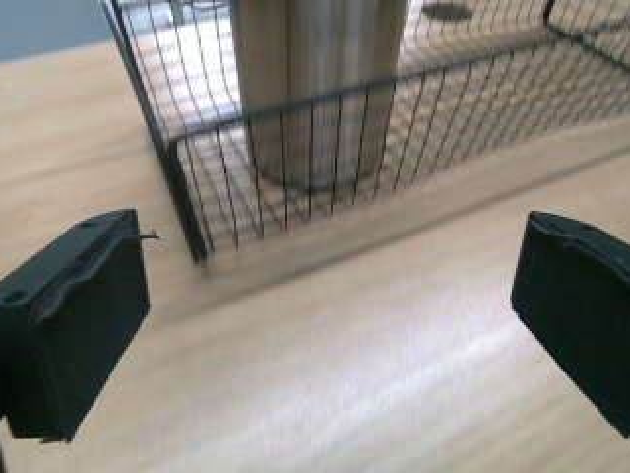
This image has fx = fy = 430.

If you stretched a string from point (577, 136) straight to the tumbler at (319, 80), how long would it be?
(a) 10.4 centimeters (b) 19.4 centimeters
(b) 19.4 centimeters
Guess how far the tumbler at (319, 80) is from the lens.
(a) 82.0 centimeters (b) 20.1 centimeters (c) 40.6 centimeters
(b) 20.1 centimeters
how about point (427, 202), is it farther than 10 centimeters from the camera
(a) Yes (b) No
(a) Yes
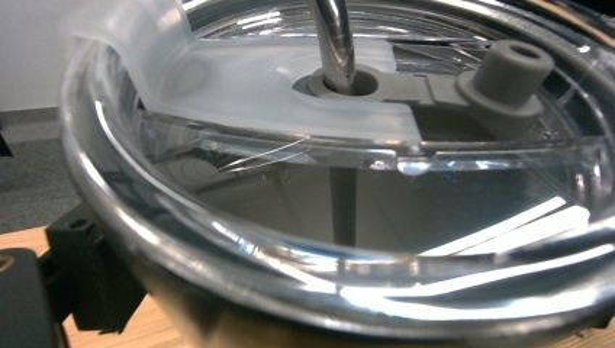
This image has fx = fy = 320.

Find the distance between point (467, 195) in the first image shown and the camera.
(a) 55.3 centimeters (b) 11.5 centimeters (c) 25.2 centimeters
(c) 25.2 centimeters
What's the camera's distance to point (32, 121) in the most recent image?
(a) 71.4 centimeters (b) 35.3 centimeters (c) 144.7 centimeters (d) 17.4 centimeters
(c) 144.7 centimeters
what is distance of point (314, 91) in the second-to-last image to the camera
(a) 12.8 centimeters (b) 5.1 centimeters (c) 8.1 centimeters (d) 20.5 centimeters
(d) 20.5 centimeters
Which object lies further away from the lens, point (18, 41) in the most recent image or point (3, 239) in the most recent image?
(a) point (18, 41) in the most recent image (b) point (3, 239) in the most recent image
(a) point (18, 41) in the most recent image
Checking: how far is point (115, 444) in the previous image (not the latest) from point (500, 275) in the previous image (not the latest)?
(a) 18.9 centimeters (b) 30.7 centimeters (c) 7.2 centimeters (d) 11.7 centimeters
(a) 18.9 centimeters
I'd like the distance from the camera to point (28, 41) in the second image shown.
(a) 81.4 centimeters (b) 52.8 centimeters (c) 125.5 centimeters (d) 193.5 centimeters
(c) 125.5 centimeters
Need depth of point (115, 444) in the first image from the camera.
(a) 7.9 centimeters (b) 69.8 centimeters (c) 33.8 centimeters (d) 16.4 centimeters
(d) 16.4 centimeters
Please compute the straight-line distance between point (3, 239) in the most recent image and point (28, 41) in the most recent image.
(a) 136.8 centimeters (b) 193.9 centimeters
(a) 136.8 centimeters
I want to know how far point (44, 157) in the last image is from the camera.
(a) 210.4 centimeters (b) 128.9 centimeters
(b) 128.9 centimeters
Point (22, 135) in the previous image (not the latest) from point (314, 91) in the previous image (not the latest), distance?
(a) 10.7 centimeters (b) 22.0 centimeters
(b) 22.0 centimeters
